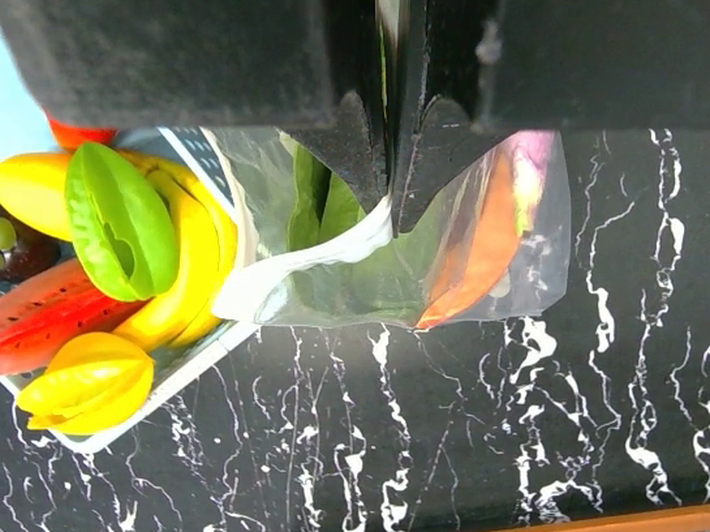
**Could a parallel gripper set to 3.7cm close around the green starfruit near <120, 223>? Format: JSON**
{"result": false}

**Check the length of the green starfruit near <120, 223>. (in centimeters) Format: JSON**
{"result_cm": 9.7}

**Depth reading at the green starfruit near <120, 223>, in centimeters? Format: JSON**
{"result_cm": 29.9}

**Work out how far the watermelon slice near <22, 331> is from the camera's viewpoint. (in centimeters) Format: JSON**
{"result_cm": 32.0}

